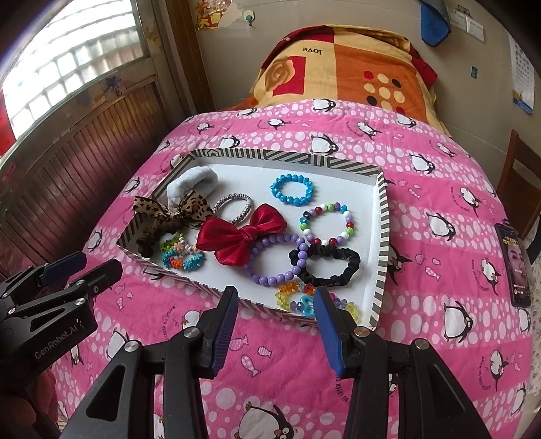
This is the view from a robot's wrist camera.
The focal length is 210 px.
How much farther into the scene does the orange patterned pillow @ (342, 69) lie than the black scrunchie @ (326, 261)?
167 mm.
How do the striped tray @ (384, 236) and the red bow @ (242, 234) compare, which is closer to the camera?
The striped tray.
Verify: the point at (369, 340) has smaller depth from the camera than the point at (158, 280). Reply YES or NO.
YES.
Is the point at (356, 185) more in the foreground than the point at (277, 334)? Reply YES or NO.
NO.
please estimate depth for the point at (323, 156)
285 mm.
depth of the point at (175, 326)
203 mm.
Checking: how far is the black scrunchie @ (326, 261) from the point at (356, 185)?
143 mm.
